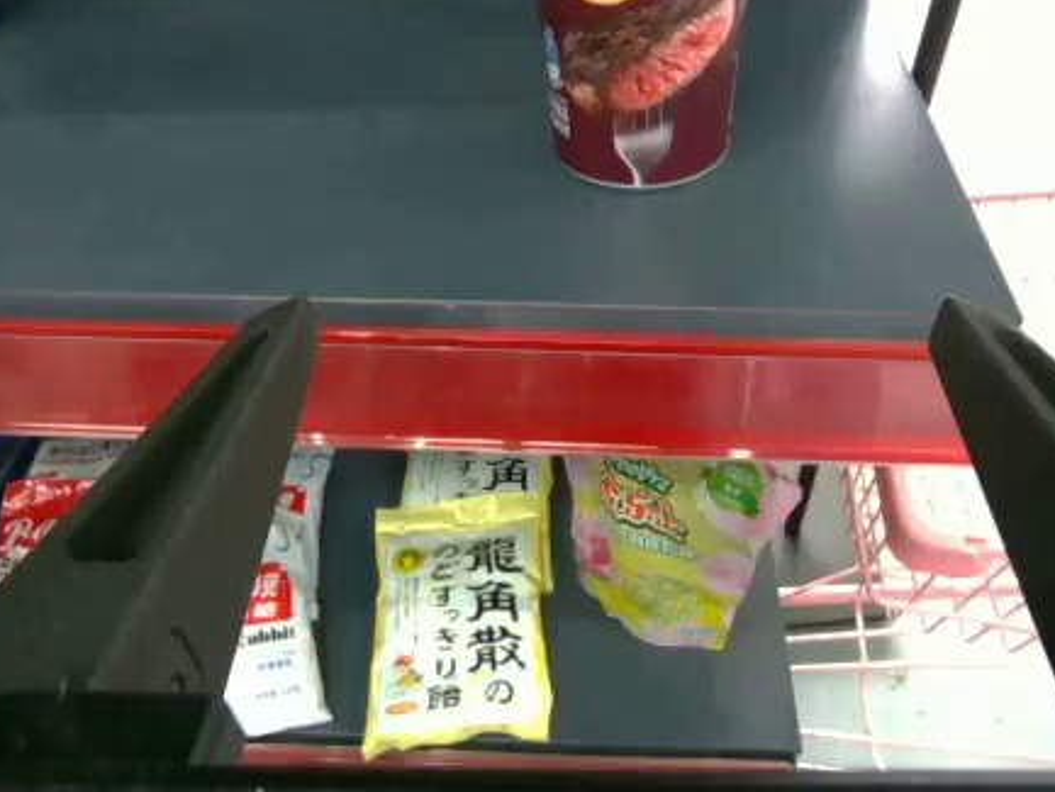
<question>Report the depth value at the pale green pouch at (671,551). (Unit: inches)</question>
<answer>The depth is 20.1 in.</answer>
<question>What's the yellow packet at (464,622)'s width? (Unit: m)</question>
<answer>Around 0.117 m, I'd say.</answer>
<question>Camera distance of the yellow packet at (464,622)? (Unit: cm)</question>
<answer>Maybe 57.1 cm.</answer>
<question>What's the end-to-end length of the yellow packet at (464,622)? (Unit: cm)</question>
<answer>close to 17.6 cm</answer>
